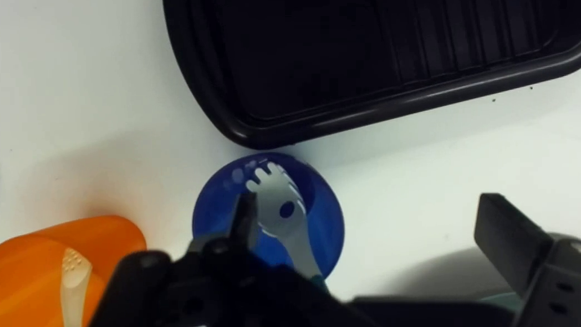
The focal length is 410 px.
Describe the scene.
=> A black tray lies on a white surface, with a round blue container holding a pale pronged utensil just below it. An orange container with a light-coloured utensil is at the lower left. Dark gripper fingers reach in from the bottom, and a greyish-green object is partly hidden at the lower right.
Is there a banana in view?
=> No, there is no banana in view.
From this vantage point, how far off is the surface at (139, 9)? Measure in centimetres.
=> 26.9 centimetres.
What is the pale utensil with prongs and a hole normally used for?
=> Serving pasta
